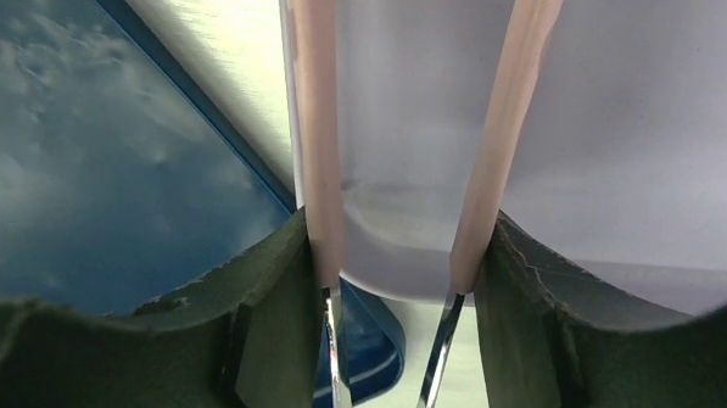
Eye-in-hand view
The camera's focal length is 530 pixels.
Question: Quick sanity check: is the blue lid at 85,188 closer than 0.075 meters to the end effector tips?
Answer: No

